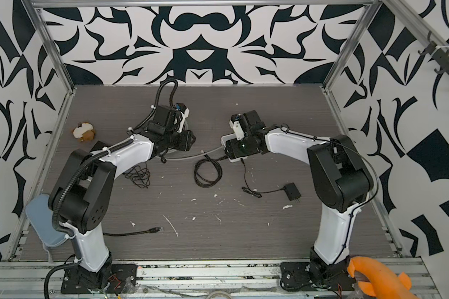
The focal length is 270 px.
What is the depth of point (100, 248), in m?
0.628
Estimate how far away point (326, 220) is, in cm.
60.1
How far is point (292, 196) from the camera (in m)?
0.898
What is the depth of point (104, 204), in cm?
52.4
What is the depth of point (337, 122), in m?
1.161
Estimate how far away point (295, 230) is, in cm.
85.0
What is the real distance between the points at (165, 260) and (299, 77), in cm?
96.0
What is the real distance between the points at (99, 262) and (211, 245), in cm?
33.6
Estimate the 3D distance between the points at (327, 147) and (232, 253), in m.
0.438
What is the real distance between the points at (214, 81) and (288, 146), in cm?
67.8
